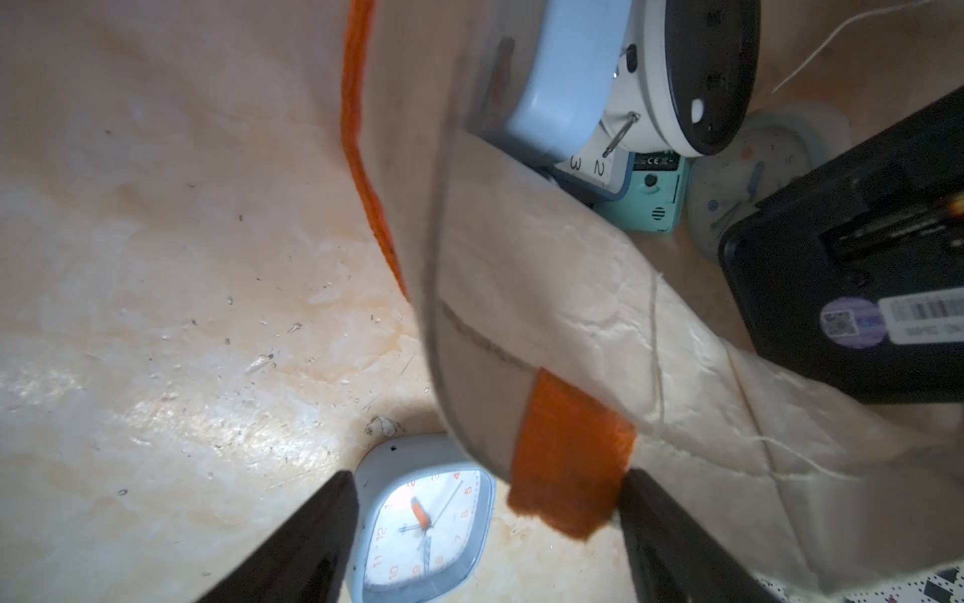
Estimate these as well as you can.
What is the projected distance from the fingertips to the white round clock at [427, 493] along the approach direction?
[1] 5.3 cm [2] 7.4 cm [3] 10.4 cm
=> [2] 7.4 cm
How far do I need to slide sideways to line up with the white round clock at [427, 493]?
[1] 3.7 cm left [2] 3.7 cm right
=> [1] 3.7 cm left
